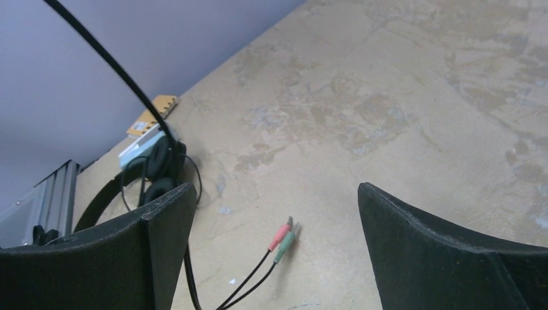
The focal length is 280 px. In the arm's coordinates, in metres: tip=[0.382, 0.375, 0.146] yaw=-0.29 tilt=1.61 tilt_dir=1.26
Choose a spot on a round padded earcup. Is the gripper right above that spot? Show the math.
Round padded earcup: pixel (162, 185)
Where the gripper would land: (343, 270)
Gap right in the picture ~ -0.202 m
Gap up in the picture ~ 0.122 m
Picture right, in the arm's axes = (cos(yaw), sin(yaw)) = (cos(-0.29), sin(-0.29)) = (0.958, -0.286)
Picture up, in the arm's axes = (-sin(yaw), cos(yaw)) = (0.286, 0.958)
Move = gap right * picture right + gap up * picture up = -0.202 * (0.958, -0.286) + 0.122 * (0.286, 0.958) = (-0.159, 0.175) m
Goal = tip + move = (0.382, 0.375) + (-0.159, 0.175) = (0.223, 0.550) m
Length of the move = sqrt((-0.159)**2 + 0.175**2) = 0.236 m
Lined up (within 0.02 m)? 0.236 >= 0.02, so no
